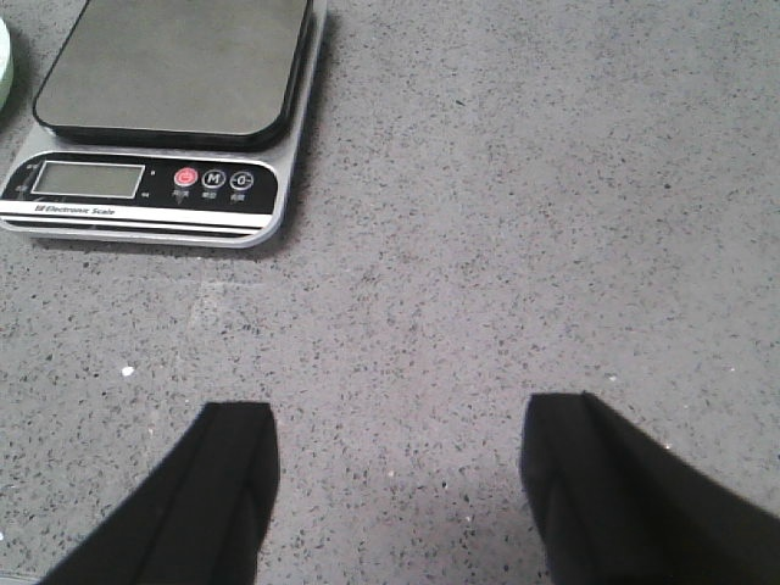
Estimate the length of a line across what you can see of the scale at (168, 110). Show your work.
Physical span ≈ 14.1 cm
Edges: (33, 111), (303, 125)
Span in the image = sqrt((303 - 33)^2 + (125 - 111)^2) = 270 px
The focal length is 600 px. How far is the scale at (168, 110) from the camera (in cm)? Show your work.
Distance from the camera = focal length * physical span / span in the image = 600 * 14.1 / 270 = 31.3 cm
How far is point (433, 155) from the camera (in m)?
0.345
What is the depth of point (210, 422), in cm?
10.0
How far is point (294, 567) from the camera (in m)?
0.236
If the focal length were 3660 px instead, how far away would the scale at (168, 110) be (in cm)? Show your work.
Distance from the camera = focal length * physical span / span in the image = 3660 * 14.1 / 270 = 191.1 cm
